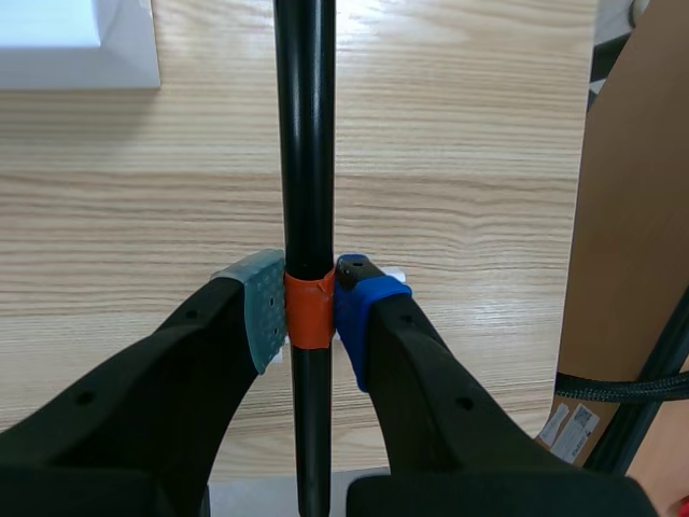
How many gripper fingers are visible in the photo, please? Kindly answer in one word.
Two
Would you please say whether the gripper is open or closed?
Closed around a rod
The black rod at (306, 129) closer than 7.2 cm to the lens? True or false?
false
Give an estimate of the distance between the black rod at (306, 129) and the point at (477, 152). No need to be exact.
18 cm
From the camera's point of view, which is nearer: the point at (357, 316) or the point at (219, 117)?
the point at (357, 316)
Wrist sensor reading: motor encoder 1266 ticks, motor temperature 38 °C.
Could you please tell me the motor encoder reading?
The motor encoder reading is 1266 ticks.
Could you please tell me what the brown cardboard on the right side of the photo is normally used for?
Packaging and boxes
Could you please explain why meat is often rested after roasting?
Resting lets the juices settle back into the meat, so it stays moist when it is carved.
